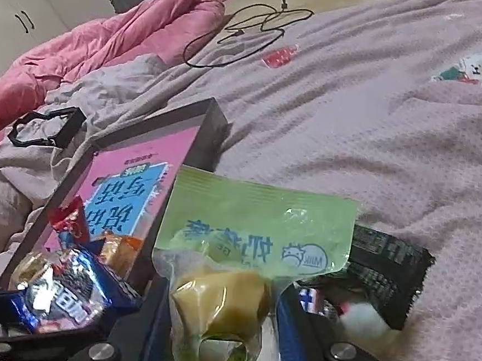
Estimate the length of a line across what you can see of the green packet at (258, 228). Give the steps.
Actual size ≈ 7.6 cm
Edges: (165, 210), (350, 246)
Size in the image = √((350 − 165)² + (246 − 210)²) = 188 px
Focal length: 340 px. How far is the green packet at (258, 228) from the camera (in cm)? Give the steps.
Distance from the camera = focal length × actual size ÷ size in the image = 340 × 7.6 ÷ 188 = 13.7 cm
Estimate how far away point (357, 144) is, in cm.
23.7
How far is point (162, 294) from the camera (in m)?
0.107
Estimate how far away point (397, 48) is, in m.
0.343
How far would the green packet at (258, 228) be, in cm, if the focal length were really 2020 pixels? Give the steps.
Distance from the camera = focal length × actual size ÷ size in the image = 2020 × 7.6 ÷ 188 = 81.7 cm
